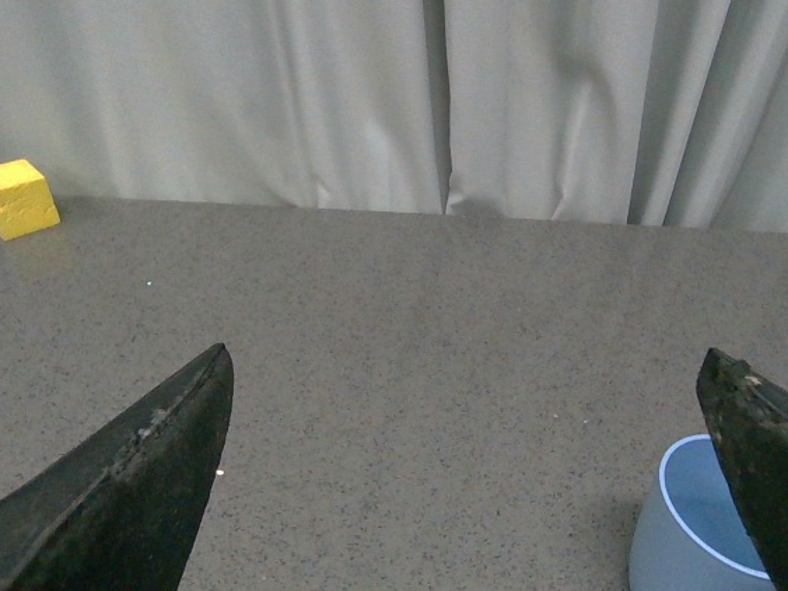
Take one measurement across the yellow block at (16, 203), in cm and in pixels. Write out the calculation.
True span ~ 8.5 cm
Endpoints: (1, 164), (28, 234)
Span in the image = sqrt((28 - 1)**2 + (234 - 164)**2) = 75 px
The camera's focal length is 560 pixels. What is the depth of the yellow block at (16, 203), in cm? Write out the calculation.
Distance from the camera = focal length * true span / span in the image = 560 * 8.5 / 75 = 63.5 cm
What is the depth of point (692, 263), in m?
0.648
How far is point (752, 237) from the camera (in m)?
0.709
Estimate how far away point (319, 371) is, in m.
0.463
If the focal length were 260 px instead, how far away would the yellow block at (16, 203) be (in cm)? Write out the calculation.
Distance from the camera = focal length * true span / span in the image = 260 * 8.5 / 75 = 29.5 cm
